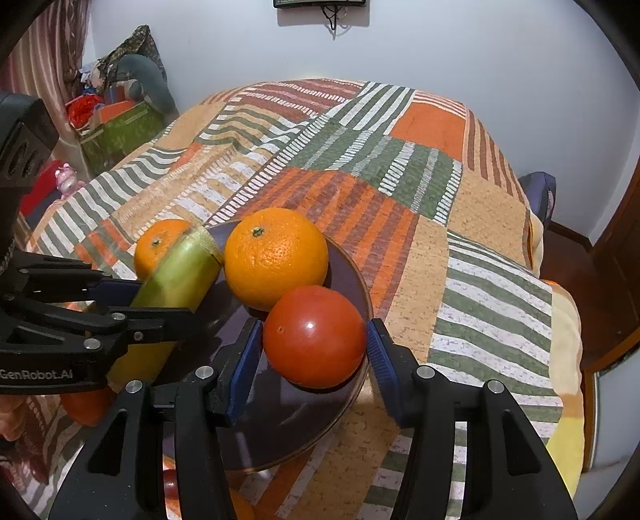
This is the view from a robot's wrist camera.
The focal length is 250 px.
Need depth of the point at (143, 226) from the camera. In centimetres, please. 24.1 centimetres.
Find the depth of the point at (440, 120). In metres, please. 0.336 metres.
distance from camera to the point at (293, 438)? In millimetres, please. 97 millimetres.
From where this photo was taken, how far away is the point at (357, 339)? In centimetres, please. 9.8 centimetres.
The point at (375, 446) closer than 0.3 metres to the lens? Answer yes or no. Yes.
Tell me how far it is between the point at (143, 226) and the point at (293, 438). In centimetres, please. 27.2 centimetres.
